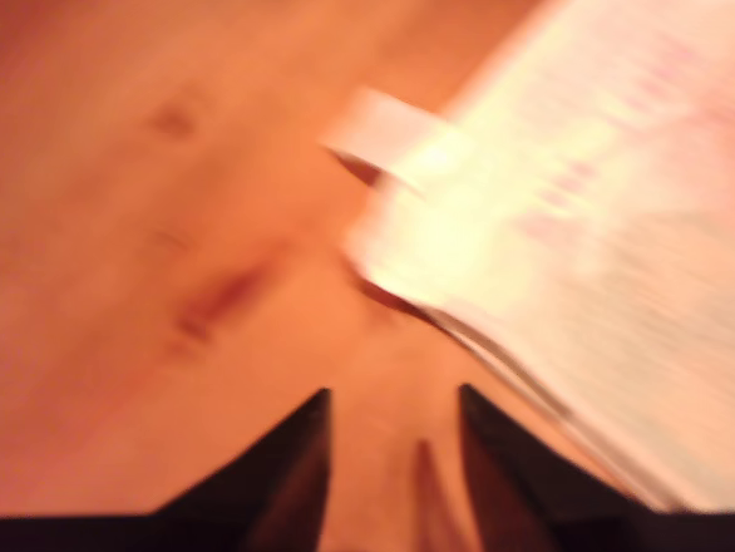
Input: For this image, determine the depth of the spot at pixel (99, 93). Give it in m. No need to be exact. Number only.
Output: 0.26
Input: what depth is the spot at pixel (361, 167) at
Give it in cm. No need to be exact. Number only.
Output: 22
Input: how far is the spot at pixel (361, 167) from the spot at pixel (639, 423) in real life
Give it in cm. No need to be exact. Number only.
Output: 13
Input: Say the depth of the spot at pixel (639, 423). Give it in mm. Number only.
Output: 167
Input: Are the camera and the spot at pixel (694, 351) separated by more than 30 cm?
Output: no
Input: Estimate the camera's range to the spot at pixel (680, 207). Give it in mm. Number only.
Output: 185
